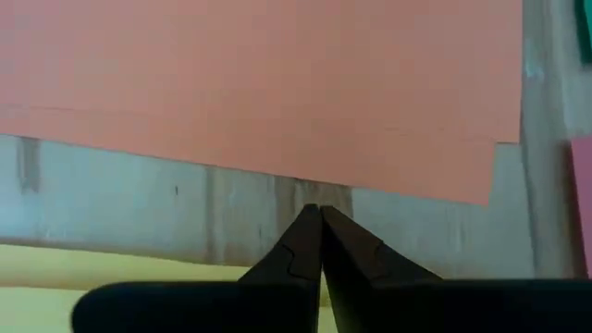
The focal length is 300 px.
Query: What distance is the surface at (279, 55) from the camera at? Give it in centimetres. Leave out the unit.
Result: 13.0
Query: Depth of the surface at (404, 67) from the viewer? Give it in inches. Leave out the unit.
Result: 5.0
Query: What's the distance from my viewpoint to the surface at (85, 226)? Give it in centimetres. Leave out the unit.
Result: 12.7
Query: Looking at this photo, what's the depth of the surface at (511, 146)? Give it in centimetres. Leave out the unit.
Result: 12.2
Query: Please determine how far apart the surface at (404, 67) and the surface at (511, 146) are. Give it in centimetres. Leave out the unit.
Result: 5.4
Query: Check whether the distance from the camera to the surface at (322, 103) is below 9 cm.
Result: No.
